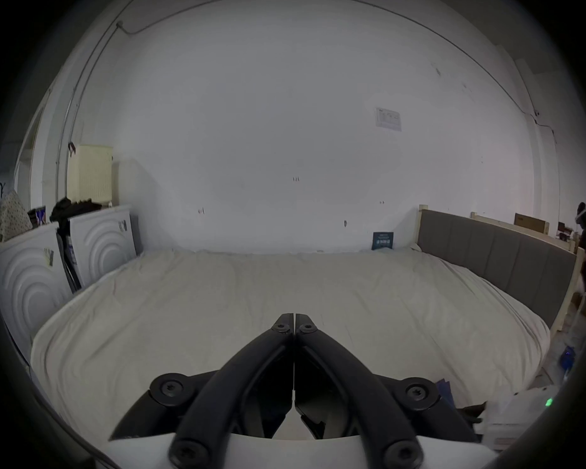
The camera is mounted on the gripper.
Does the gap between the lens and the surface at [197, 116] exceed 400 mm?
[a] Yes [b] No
a
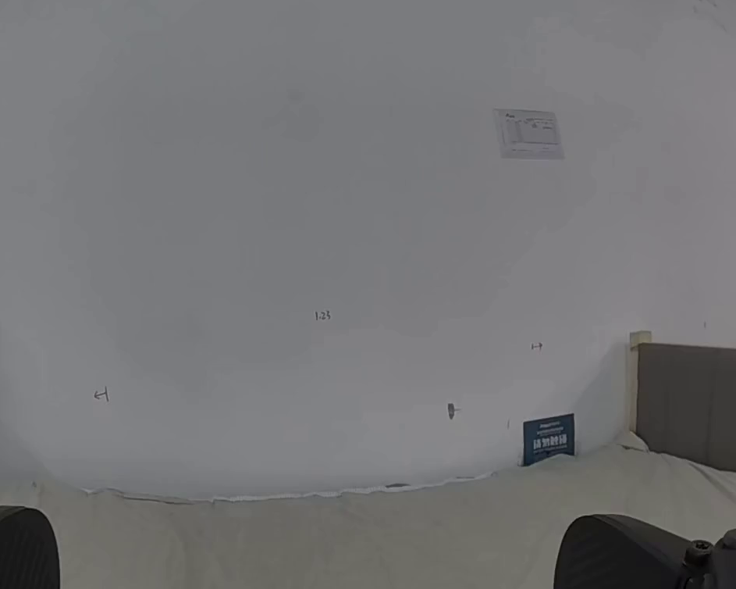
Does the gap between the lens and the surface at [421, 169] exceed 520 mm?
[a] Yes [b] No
a
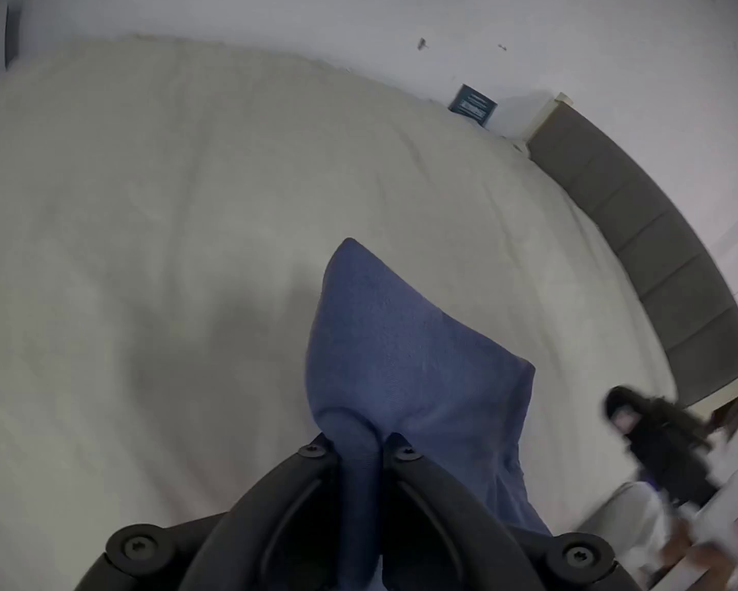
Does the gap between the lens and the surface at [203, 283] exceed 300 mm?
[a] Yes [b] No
b
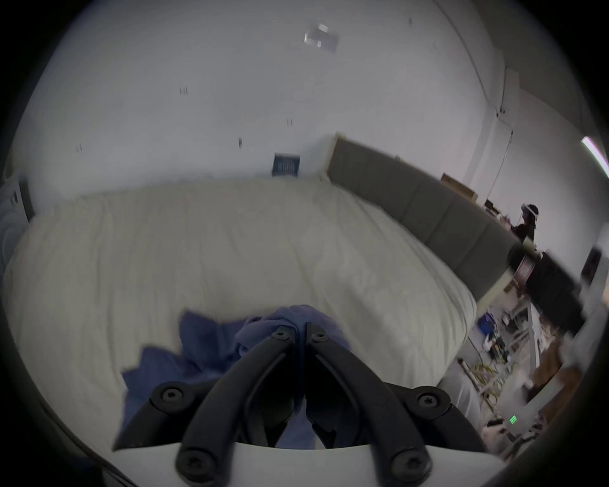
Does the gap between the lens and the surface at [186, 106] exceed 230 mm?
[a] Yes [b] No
a
